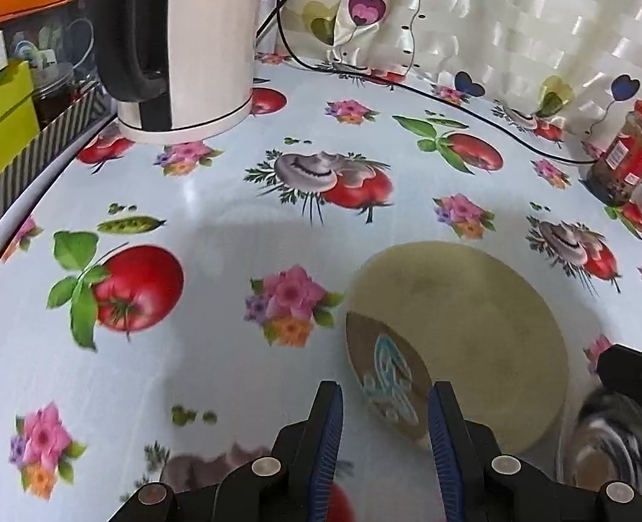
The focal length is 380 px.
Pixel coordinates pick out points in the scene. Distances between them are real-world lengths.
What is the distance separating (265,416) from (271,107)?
312 millimetres

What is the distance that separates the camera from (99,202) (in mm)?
271

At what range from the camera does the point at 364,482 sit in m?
0.171

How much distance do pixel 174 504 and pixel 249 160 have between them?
287mm

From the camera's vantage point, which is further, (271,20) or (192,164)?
(271,20)

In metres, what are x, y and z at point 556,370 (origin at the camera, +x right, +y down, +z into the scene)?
(0.149, 0.068, 0.204)

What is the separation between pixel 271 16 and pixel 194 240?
33.4 cm

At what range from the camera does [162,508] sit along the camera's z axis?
0.205 ft

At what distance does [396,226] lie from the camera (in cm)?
28.6

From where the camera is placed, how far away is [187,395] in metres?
0.191

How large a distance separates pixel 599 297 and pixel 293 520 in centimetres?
32.4

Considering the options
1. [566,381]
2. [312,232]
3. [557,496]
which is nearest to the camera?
[557,496]

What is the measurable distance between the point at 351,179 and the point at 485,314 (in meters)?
0.155

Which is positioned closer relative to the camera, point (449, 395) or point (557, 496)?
point (557, 496)

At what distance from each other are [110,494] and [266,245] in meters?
0.186

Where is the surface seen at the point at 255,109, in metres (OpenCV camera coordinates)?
(-0.072, -0.158, 0.377)

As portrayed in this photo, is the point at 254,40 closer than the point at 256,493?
No

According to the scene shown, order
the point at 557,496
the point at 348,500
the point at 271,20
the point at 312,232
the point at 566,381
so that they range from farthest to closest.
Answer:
the point at 271,20 > the point at 312,232 > the point at 566,381 > the point at 348,500 > the point at 557,496

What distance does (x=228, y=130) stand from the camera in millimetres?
345

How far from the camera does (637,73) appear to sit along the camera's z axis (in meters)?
0.327

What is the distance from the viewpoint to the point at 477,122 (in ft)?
1.409

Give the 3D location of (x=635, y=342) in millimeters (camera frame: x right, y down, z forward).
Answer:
(270, 66, 243)

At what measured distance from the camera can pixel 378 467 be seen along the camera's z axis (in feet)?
0.579
